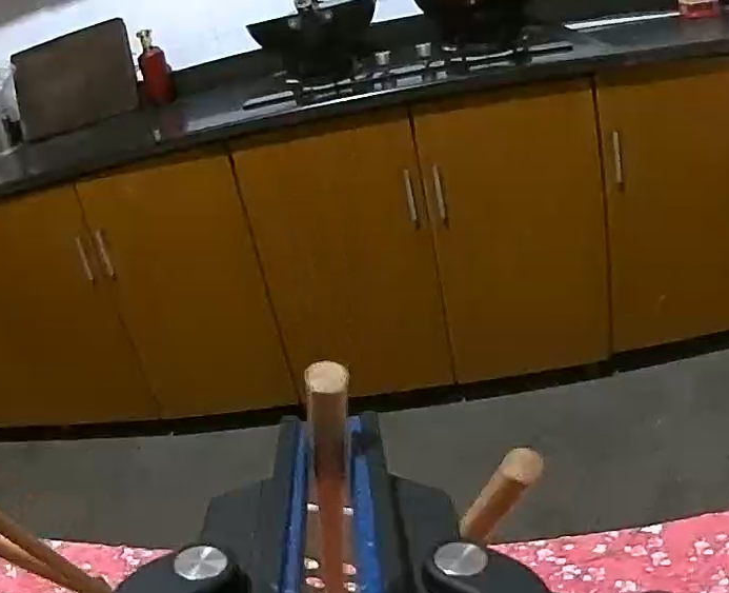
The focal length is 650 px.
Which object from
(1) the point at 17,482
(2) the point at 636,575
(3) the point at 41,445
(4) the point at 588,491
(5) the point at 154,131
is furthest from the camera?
(3) the point at 41,445

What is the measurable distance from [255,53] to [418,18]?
18.31 inches

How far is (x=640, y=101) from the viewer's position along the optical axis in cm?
118.7

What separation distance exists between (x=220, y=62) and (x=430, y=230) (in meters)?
0.850

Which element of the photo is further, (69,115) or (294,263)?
(69,115)

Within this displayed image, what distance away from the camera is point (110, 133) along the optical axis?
1.524 m

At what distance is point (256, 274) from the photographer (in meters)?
1.408

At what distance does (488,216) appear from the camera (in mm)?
1317

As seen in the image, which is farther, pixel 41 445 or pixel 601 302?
pixel 41 445

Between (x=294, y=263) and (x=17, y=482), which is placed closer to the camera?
(x=294, y=263)

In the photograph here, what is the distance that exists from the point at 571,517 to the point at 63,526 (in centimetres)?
114.5

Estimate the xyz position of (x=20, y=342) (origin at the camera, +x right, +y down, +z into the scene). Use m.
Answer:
(-0.903, 0.129, 1.542)

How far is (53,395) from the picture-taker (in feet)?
5.297

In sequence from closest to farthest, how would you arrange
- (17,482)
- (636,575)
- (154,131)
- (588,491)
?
(636,575)
(588,491)
(154,131)
(17,482)

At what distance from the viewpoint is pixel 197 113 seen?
4.828 ft

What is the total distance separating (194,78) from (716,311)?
5.009ft

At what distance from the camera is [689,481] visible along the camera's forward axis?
1128 millimetres

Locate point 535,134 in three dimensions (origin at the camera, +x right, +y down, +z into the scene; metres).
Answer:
(0.343, -0.319, 1.235)

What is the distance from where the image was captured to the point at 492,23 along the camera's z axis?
136.9 centimetres

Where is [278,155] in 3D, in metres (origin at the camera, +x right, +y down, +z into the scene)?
(-0.173, -0.284, 1.283)

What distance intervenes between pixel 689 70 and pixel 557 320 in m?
0.625

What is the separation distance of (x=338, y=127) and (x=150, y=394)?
0.832m

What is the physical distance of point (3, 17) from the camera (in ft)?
5.562
